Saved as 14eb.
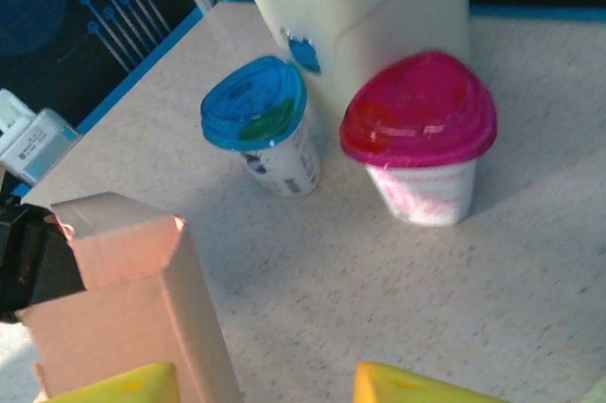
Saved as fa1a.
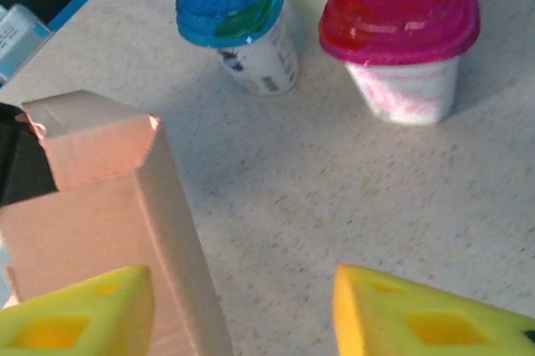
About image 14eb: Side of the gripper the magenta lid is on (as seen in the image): right
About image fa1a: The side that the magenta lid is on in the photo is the right.
